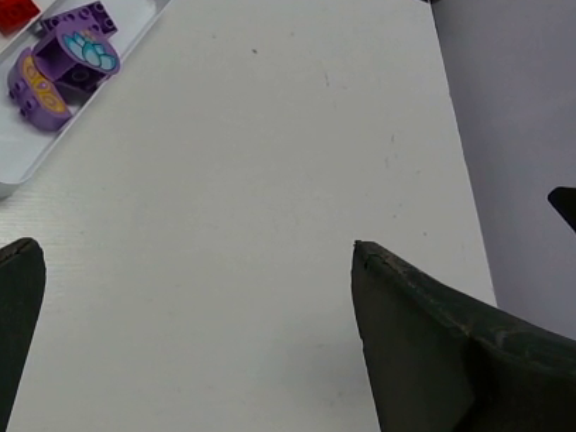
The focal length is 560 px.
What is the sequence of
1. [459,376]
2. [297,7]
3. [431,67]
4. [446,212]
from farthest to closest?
1. [431,67]
2. [446,212]
3. [297,7]
4. [459,376]

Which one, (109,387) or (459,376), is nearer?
(459,376)

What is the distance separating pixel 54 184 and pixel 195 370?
19.9 centimetres

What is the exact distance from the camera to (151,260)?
1.551ft

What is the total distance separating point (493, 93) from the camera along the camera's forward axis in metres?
0.90

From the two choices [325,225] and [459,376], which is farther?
[325,225]

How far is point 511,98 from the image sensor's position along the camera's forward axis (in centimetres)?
87.2

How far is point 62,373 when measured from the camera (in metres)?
0.40

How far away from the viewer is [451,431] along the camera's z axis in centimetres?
9.1

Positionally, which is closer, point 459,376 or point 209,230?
point 459,376

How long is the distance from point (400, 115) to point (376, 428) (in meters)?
0.40

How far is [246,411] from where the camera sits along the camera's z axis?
50.4 cm

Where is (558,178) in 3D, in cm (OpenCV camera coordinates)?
(37.4, -5.3, 82.1)

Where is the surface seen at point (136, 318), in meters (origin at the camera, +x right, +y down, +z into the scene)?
(-0.126, 0.085, 0.452)

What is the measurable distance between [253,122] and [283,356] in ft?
0.79

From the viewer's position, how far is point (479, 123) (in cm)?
90.8

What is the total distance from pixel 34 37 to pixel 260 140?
24.8 cm

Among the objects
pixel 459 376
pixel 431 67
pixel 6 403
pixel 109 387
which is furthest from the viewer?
pixel 431 67

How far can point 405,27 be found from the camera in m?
0.84

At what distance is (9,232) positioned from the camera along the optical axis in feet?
1.30

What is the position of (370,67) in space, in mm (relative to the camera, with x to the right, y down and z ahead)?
(110, -201, 759)

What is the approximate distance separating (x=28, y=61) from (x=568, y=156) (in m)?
0.71

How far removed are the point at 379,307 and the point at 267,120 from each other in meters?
0.50
